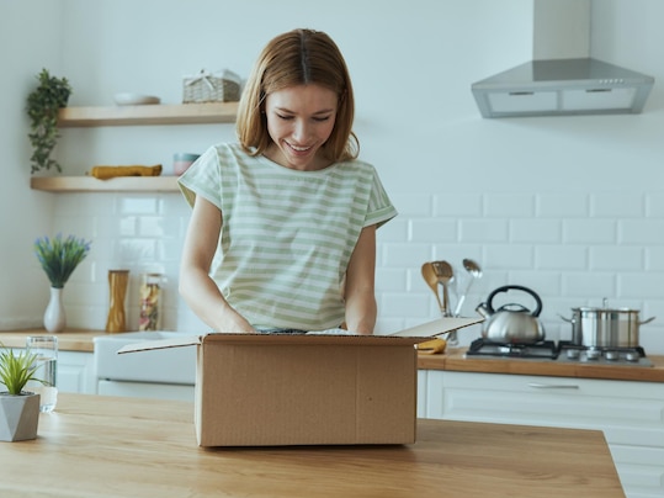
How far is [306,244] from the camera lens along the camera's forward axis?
1.75 m

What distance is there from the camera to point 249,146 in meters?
1.79

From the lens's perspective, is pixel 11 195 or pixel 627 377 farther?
pixel 11 195

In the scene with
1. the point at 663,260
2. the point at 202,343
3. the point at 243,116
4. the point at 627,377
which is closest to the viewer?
the point at 202,343

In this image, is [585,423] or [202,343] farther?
[585,423]

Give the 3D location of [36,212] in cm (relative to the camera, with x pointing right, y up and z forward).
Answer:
(-136, 17, 401)

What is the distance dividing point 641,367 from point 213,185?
1.76m

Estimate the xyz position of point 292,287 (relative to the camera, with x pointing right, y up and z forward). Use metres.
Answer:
(-0.08, -0.08, 1.74)

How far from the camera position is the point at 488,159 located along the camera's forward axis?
3605 mm

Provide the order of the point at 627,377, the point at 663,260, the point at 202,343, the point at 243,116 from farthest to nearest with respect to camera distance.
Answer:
the point at 663,260 → the point at 627,377 → the point at 243,116 → the point at 202,343

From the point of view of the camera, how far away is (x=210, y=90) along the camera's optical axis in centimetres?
374

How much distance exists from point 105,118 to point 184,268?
2.42m

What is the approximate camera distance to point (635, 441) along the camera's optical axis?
2.88 metres

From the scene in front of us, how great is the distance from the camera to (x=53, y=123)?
3933mm

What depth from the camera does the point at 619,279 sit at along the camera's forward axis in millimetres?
3449

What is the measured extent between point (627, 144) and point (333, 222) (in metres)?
2.10

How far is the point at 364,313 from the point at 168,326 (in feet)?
7.75

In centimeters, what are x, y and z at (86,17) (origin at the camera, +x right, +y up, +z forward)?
(-117, 110, 414)

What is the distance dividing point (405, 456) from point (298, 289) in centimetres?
48

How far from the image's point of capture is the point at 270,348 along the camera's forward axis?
1390 mm

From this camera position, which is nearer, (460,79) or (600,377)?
(600,377)

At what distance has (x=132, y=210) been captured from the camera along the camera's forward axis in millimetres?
4017

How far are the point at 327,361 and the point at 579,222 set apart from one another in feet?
7.69
